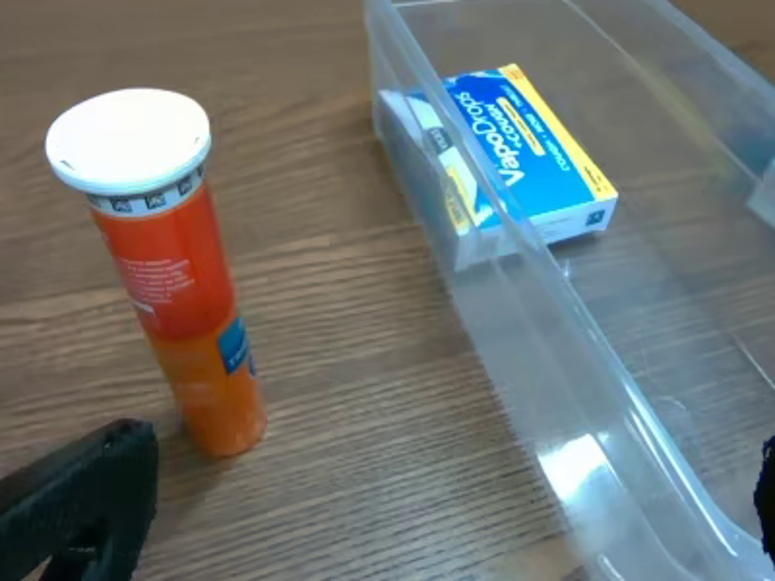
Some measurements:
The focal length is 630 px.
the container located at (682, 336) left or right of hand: Right
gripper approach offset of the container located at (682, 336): 161 millimeters
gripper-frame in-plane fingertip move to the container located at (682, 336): 102 millimeters right / 92 millimeters down
